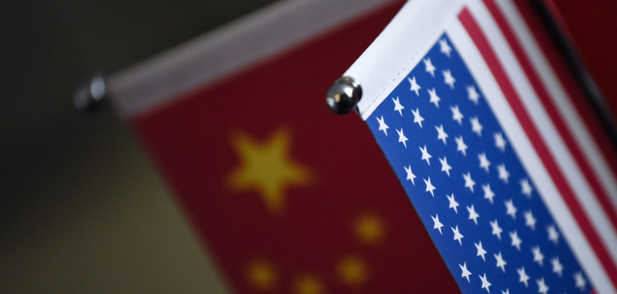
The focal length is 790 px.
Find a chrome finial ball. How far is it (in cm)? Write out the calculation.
Location: (344, 95)
Opposite edges: (332, 111), (356, 79)
Size in the image = sqrt((356 - 332)**2 + (111 - 79)**2) = 40 px
Physical size ~ 1.6 cm
Distance = focal length * physical size / size in the image = 790 * 1.6 / 40 = 31.6 cm
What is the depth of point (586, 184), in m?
0.43
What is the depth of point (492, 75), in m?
0.41
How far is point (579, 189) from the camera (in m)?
0.43
